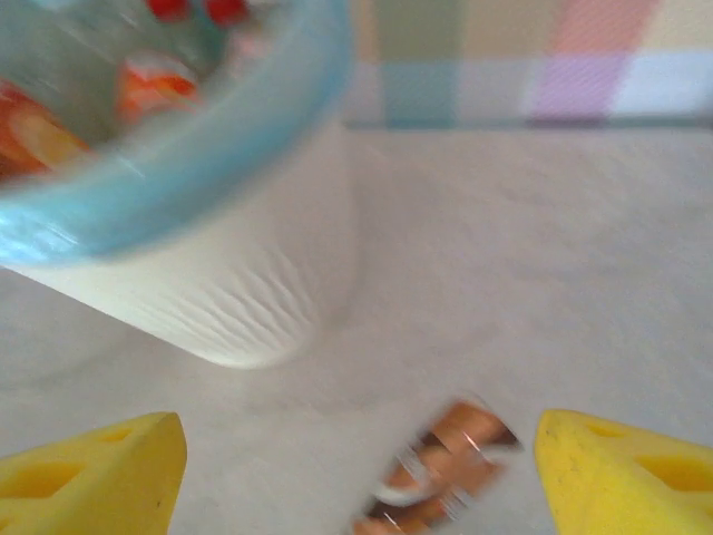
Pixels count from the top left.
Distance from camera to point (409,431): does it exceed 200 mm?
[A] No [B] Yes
B
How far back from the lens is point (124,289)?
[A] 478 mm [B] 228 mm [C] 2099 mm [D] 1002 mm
B
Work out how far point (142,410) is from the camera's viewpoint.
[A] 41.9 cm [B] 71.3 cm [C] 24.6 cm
A
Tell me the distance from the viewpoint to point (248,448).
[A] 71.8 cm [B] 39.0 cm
B
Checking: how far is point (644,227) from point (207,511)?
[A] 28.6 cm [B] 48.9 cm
B
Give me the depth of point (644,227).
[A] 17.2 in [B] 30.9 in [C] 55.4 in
A
